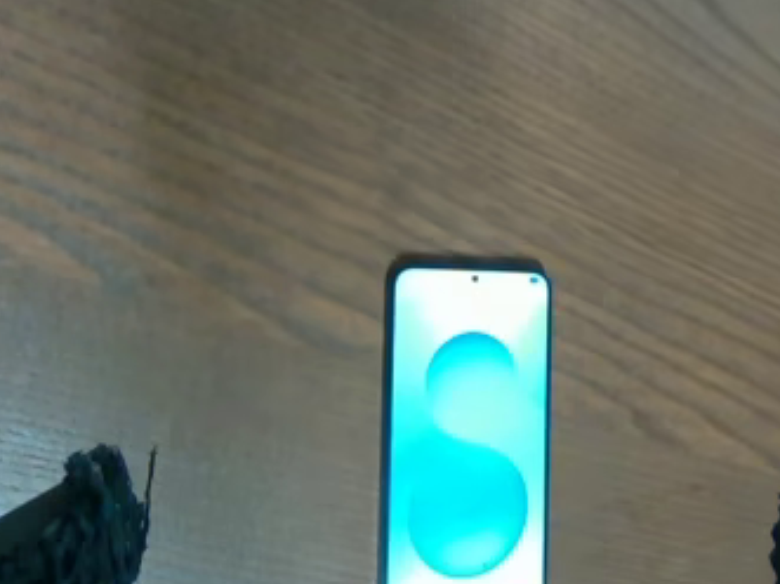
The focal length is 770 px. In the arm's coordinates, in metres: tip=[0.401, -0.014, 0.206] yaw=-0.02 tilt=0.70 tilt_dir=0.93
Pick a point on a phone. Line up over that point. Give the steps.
Phone: at (465, 453)
Where the gripper would land: (204, 389)
Offset right in the image ≈ 0.104 m
Offset up in the image ≈ -0.029 m
Image right, in the arm's axes = (cos(yaw), sin(yaw)) = (cos(-0.02), sin(-0.02)) = (1.000, -0.020)
Image up, in the arm's axes = (-sin(yaw), cos(yaw)) = (0.020, 1.000)
Move = offset right × image right + offset up × image up = 0.104 × (1.000, -0.020) + (-0.029) × (0.020, 1.000) = (0.103, -0.031) m
New position = tip + move = (0.401, -0.014) + (0.103, -0.031) = (0.504, -0.045) m
Distance to move = √(0.103² + (-0.031)²) = 0.108 m
Lined up before moving (within 0.02 m)? 0.108 ≥ 0.02, so no
